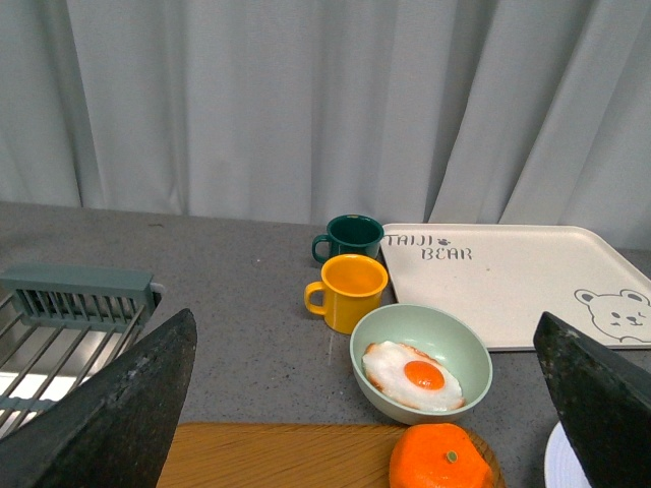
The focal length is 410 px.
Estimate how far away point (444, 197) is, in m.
0.645
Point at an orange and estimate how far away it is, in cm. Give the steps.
Position in the image: (434, 454)
Endpoints: (391, 455), (480, 455)
Apparent size = 480 - 391 = 89 px
True size ≈ 6.4 cm
Distance from the camera = focal length * true size / apparent size = 410 * 6.4 / 89 = 29.5 cm
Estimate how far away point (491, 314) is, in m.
0.521
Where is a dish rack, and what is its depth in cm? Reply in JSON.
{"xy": [71, 319], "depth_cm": 53.7}
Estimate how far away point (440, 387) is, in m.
0.389
